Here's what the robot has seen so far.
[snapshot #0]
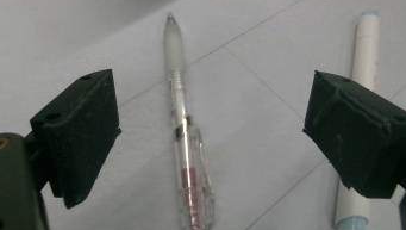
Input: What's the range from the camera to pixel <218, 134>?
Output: 14.4 centimeters
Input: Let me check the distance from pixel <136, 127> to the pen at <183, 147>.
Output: 3.1 centimeters
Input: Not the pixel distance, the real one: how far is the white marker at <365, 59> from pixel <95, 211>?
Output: 17.8 centimeters
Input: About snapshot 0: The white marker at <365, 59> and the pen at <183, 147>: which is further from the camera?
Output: the white marker
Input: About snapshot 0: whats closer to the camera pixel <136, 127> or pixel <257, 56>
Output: pixel <136, 127>
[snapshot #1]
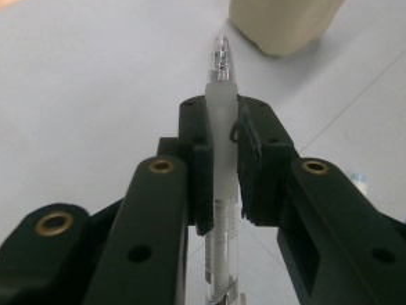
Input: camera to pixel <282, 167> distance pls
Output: 8.4 centimeters
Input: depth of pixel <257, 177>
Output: 8.5 centimeters
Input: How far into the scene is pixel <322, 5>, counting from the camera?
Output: 23.9 centimeters
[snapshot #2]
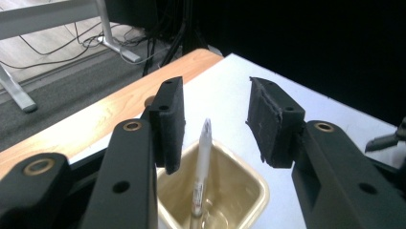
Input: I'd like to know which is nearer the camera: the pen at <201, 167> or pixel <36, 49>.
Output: the pen at <201, 167>
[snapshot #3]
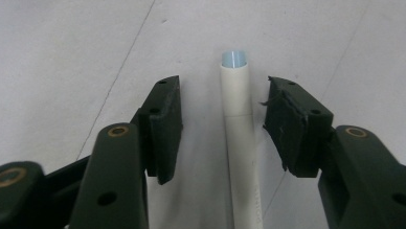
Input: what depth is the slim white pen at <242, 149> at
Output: 10.0 centimeters
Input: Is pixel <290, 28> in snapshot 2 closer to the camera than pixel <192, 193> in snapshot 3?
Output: nope
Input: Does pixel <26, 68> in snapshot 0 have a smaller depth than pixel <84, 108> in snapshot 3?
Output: nope
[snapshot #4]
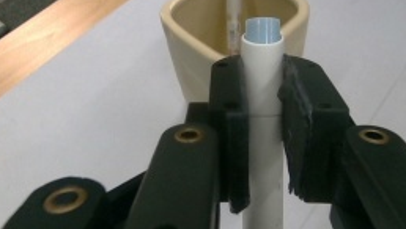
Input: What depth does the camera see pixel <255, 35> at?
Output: 9.7 centimeters
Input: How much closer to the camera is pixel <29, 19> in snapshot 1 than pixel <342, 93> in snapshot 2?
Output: 74.4 centimeters
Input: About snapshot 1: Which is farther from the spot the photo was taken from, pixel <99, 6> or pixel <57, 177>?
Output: pixel <99, 6>
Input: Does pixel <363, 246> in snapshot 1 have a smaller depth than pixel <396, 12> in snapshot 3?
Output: yep
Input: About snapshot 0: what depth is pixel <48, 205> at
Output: 12.5 centimeters
